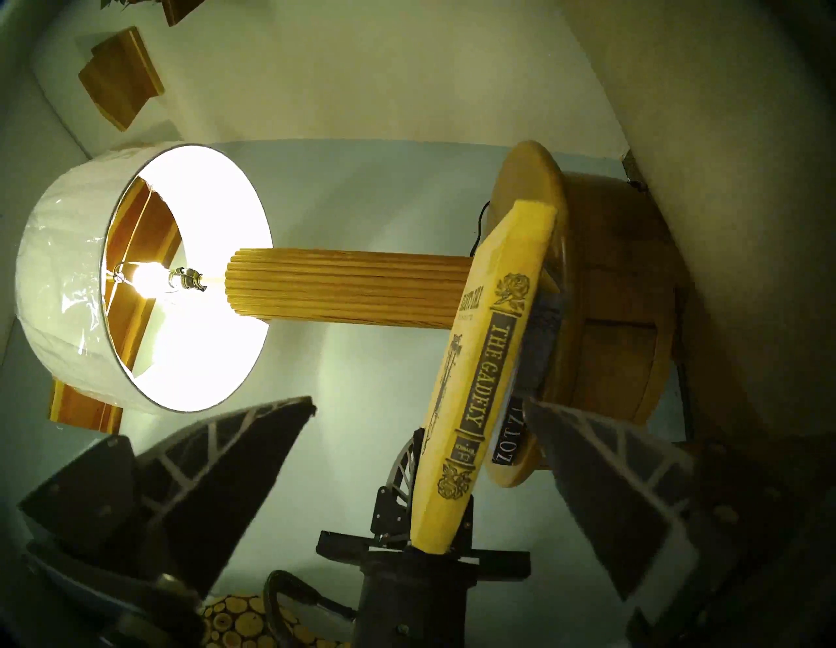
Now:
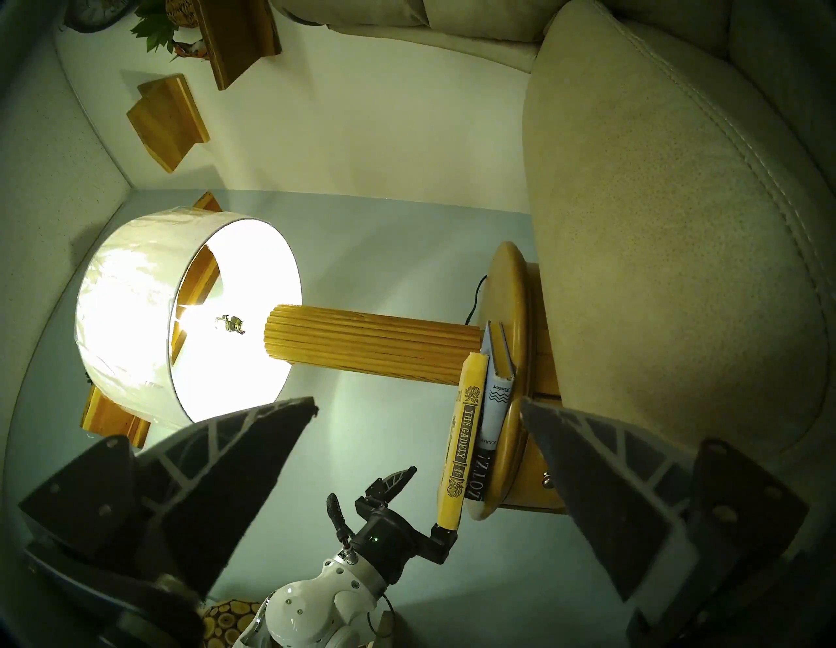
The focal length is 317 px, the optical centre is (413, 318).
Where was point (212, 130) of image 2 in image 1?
[166, 80]
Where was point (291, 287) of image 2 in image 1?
[258, 235]
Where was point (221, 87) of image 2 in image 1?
[172, 22]
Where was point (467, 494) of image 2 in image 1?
[495, 458]
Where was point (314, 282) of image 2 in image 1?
[288, 232]
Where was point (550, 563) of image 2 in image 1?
[572, 522]
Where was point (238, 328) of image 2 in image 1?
[197, 283]
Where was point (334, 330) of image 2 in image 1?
[311, 272]
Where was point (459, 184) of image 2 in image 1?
[445, 115]
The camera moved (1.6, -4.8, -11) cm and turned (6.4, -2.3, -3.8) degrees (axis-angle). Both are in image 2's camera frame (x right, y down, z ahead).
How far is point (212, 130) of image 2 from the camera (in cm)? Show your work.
Match in image 1: (166, 80)
Lens distortion: too large to triangulate
Depth: about 115.5 cm
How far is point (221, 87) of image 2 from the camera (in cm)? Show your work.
Match in image 1: (172, 22)
Lens distortion: too large to triangulate
Depth: about 75.0 cm
